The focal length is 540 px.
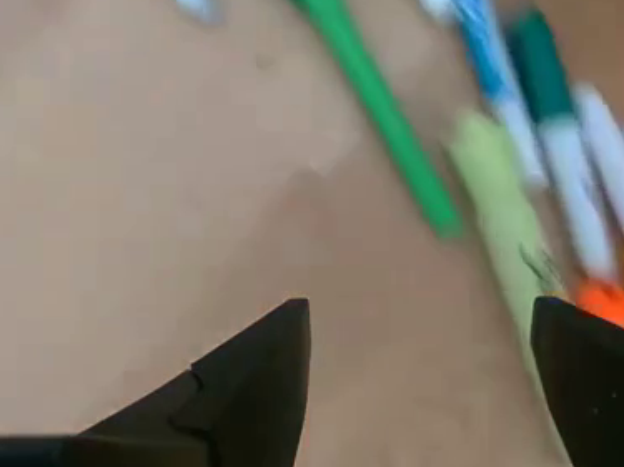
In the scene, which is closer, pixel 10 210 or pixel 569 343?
pixel 569 343

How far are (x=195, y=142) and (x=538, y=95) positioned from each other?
0.105m

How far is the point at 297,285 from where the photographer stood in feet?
0.548

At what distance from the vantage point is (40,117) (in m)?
0.167

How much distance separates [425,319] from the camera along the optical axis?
0.167 metres

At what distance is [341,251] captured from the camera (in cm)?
16.7

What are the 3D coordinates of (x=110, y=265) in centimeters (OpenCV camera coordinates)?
(-5.9, 0.9, 16.8)

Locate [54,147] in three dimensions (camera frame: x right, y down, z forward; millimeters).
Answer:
(-76, -26, 167)

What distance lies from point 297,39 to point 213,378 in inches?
4.76

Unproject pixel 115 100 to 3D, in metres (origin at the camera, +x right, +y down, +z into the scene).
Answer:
(-0.058, -0.040, 0.167)

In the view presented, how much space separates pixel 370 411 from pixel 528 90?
0.365 feet

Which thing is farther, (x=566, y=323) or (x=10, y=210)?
(x=10, y=210)

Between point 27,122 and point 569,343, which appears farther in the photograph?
point 27,122

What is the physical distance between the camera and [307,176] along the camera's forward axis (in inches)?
6.54

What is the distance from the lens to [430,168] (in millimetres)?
162

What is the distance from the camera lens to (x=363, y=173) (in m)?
0.166

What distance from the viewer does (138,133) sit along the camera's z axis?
167 millimetres

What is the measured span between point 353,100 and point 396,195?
0.032 metres

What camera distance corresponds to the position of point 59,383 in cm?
16.9

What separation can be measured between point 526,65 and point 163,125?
11.2 cm
